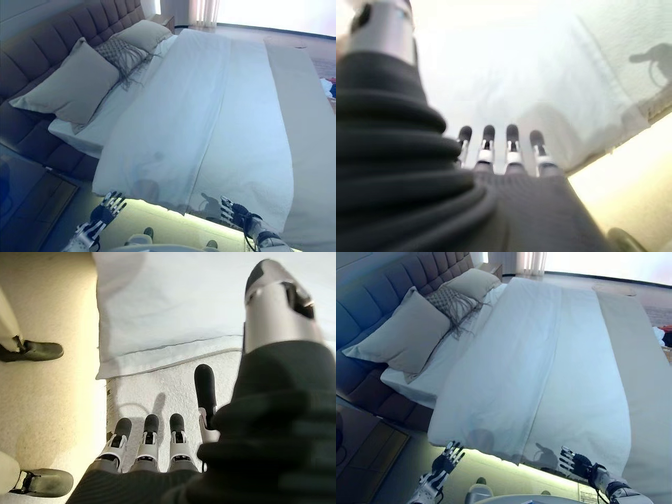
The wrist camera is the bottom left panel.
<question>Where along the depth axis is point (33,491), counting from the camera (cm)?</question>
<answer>44.5 cm</answer>
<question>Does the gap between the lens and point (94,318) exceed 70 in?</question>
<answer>no</answer>
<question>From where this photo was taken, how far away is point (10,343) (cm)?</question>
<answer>52.1 cm</answer>
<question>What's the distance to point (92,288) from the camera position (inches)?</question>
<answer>28.9 in</answer>
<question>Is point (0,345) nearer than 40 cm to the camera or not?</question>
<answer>no</answer>
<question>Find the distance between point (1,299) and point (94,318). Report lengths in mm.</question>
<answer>302 mm</answer>
